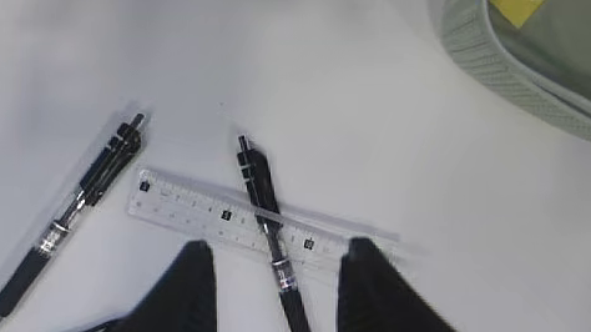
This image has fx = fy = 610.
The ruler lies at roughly thirty-five centimetres from the camera.
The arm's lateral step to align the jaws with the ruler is four centimetres left.
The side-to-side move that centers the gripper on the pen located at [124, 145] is eight centimetres left.
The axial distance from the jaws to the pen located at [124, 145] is twenty-one centimetres.
